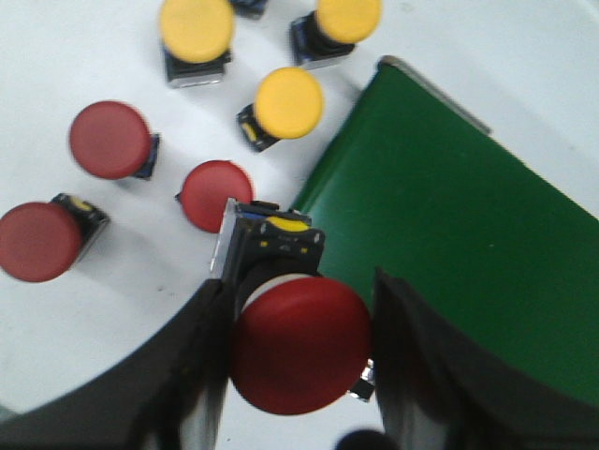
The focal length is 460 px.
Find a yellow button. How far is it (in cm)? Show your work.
Pixel: (197, 27)
Edges: (161, 31), (232, 31)
Size in pixels = 232 - 161 = 71 px
True size ≈ 3.6 cm
Distance = focal length · true size / size in pixels = 460 · 3.6 / 71 = 23.3 cm
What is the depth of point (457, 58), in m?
0.355
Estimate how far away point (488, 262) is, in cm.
28.6
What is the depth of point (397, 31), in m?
0.341
